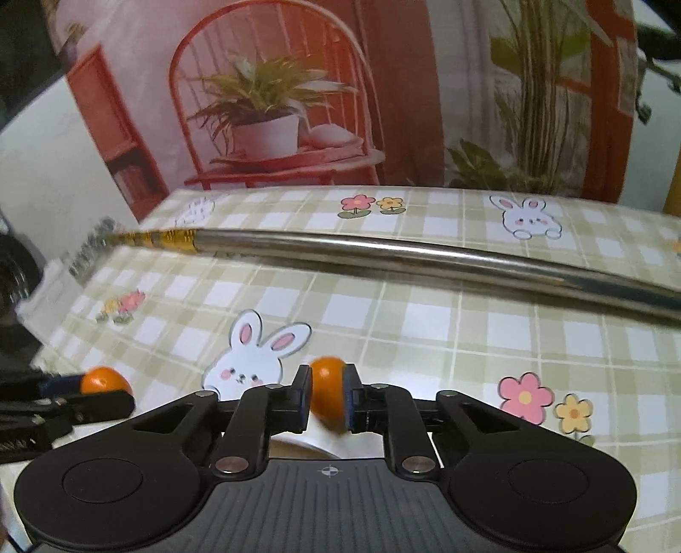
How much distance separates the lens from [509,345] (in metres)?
0.21

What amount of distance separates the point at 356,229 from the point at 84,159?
118.7 centimetres

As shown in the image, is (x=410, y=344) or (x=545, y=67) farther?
(x=545, y=67)

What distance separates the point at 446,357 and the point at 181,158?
2.434ft

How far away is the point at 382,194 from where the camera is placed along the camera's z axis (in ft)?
1.32

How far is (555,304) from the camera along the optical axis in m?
0.23

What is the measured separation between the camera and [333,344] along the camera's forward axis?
0.841 feet

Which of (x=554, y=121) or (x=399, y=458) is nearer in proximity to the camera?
(x=399, y=458)

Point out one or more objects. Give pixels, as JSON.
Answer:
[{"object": "smaller orange fruit", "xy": [327, 393]}]

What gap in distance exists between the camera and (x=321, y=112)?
53.4 cm

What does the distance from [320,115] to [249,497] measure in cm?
62.5

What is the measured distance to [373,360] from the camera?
23.8 cm

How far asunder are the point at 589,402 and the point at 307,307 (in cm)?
25.3

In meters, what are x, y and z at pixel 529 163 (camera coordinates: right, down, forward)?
(0.391, -0.258, 0.481)

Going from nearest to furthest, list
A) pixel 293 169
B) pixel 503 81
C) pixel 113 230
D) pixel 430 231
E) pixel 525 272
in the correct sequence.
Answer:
pixel 525 272
pixel 430 231
pixel 503 81
pixel 113 230
pixel 293 169

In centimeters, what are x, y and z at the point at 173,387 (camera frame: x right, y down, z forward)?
(-13.9, 8.2, 25.8)

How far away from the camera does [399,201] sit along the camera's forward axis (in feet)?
1.24

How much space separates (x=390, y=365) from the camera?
0.759 ft
